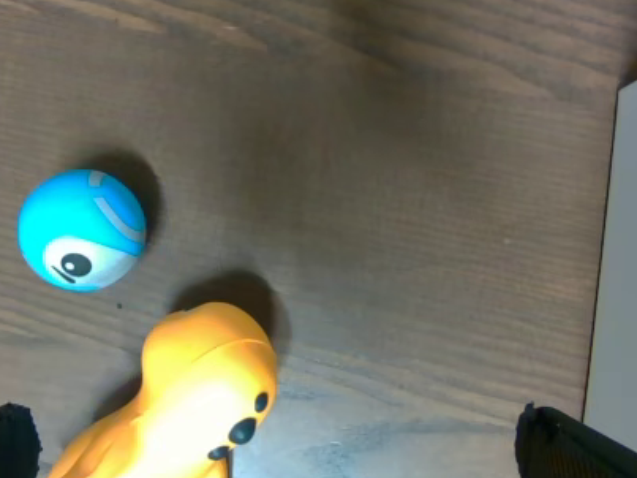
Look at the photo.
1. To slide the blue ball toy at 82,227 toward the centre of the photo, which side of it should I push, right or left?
Left
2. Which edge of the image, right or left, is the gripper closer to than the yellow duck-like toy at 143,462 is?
Right
